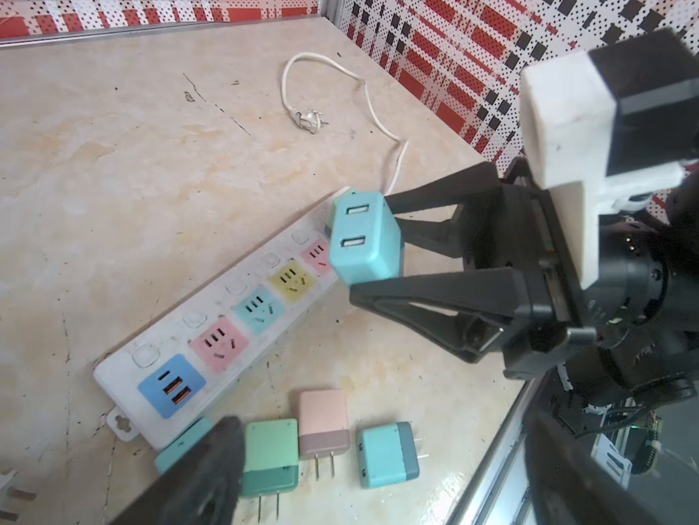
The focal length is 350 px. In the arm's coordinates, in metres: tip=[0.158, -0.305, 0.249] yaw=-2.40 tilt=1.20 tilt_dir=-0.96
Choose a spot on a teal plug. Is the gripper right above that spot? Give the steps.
Teal plug: pixel (364, 245)
Spot straight below the gripper: (285, 514)
Error right in the picture ~ -0.002 m
Error up in the picture ~ 0.078 m
Picture right, in the arm's axes = (cos(yaw), sin(yaw)) = (cos(-2.40), sin(-2.40)) = (-0.737, -0.675)
Picture up, in the arm's axes = (-sin(yaw), cos(yaw)) = (0.675, -0.737)
Move = error right * picture right + error up * picture up = -0.002 * (-0.737, -0.675) + 0.078 * (0.675, -0.737) = (0.054, -0.056) m
Target = tip + move = (0.158, -0.305) + (0.054, -0.056) = (0.212, -0.361) m
Distance to move = sqrt(0.054**2 + (-0.056)**2) = 0.078 m
Lined up (within 0.02 m)? 0.078 >= 0.02, so no
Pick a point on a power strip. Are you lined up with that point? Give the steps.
Power strip: pixel (200, 317)
Spot straight below the gripper: (285, 514)
Error right in the picture ~ -0.098 m
Error up in the picture ~ 0.124 m
Picture right, in the arm's axes = (cos(yaw), sin(yaw)) = (cos(-2.40), sin(-2.40)) = (-0.737, -0.675)
Picture up, in the arm's axes = (-sin(yaw), cos(yaw)) = (0.675, -0.737)
Move = error right * picture right + error up * picture up = -0.098 * (-0.737, -0.675) + 0.124 * (0.675, -0.737) = (0.156, -0.025) m
Target = tip + move = (0.158, -0.305) + (0.156, -0.025) = (0.314, -0.330) m
Distance to move = sqrt(0.156**2 + (-0.025)**2) = 0.158 m
Lined up (within 0.02 m)? 0.158 >= 0.02, so no
